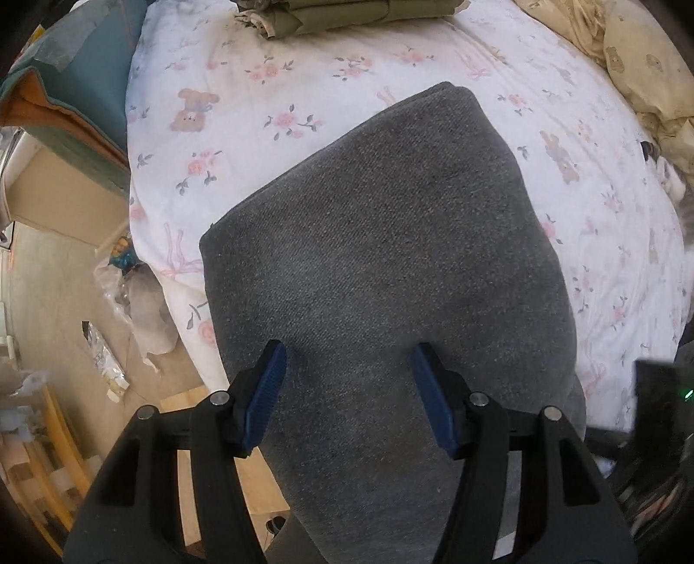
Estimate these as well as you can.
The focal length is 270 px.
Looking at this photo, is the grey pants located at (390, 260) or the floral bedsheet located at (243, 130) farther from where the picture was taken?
the floral bedsheet
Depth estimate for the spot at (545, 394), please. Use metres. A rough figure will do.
about 0.11 metres
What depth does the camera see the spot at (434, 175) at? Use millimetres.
about 129 millimetres
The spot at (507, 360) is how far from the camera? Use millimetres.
about 114 millimetres
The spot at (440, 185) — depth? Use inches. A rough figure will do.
about 5 inches
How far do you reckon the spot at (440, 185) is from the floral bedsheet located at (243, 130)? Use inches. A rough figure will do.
about 8 inches
